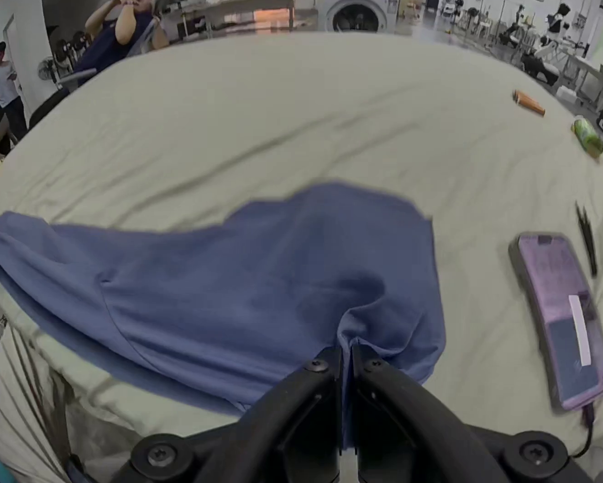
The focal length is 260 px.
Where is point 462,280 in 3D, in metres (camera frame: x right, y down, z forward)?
(0.123, 0.032, 0.173)

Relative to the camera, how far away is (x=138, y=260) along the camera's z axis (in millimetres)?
165

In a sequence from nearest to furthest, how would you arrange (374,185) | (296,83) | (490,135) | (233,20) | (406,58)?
(374,185) < (490,135) < (296,83) < (406,58) < (233,20)

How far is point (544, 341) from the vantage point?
126 millimetres

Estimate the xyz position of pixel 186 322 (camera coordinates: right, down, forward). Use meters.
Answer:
(-0.065, 0.044, 0.133)

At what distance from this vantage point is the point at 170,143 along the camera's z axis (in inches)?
13.38

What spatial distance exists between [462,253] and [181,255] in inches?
8.47

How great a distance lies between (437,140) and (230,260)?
288mm

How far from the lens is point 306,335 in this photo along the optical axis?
0.414 ft

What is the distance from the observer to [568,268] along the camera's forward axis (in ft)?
0.492

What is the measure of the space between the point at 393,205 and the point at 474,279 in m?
0.094

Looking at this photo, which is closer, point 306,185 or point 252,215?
point 252,215

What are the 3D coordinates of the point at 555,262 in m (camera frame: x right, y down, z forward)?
(0.228, 0.021, 0.156)

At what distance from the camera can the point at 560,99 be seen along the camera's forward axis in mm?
1989

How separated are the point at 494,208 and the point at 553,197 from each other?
0.119m

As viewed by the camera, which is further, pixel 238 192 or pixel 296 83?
pixel 296 83

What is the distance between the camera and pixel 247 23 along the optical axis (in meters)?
4.620

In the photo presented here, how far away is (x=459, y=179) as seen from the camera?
241 mm

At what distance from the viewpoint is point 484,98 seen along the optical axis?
0.387 meters

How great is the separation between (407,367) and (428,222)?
0.138 m

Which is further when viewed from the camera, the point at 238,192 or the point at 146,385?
the point at 238,192

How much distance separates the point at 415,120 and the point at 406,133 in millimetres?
45

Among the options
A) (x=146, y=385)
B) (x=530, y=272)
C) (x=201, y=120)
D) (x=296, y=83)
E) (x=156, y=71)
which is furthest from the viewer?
(x=156, y=71)
